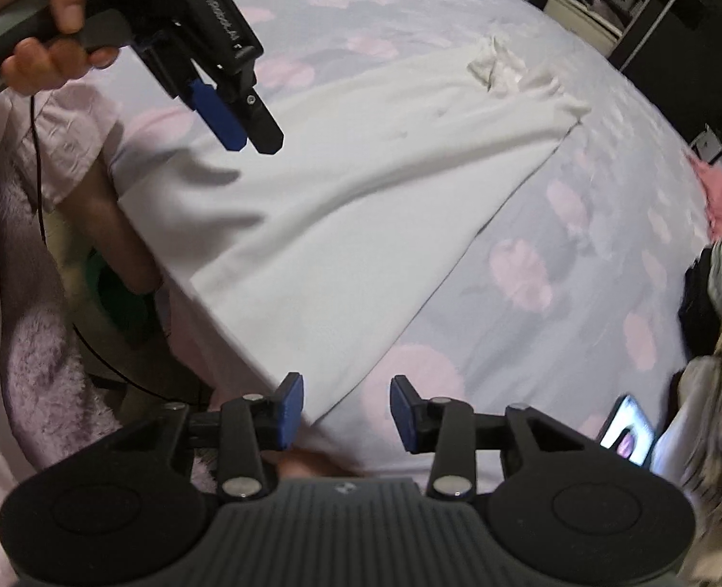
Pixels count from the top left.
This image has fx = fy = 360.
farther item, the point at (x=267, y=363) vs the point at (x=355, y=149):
the point at (x=355, y=149)
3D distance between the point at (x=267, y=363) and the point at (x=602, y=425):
0.27 m
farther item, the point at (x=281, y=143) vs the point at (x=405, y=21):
the point at (x=405, y=21)
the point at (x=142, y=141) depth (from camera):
0.25 m
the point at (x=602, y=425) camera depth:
0.24 m
